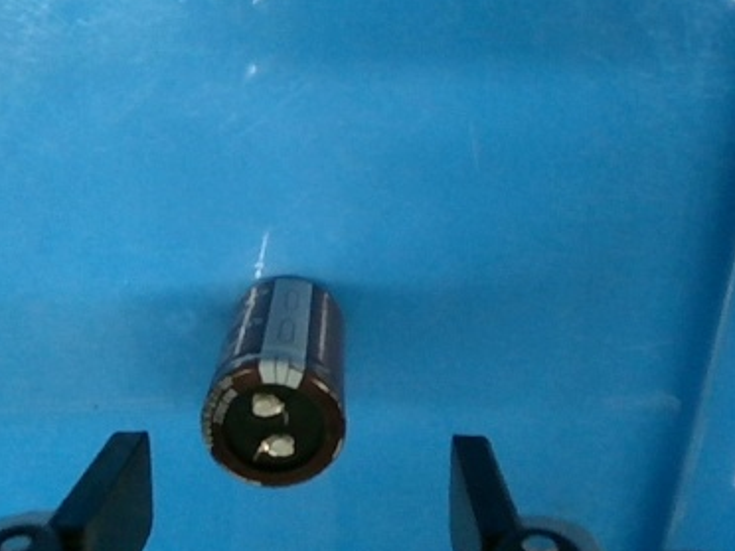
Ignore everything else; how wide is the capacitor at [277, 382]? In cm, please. Approx. 2.7 centimeters.
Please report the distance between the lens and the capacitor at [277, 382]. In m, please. Approx. 0.156 meters.
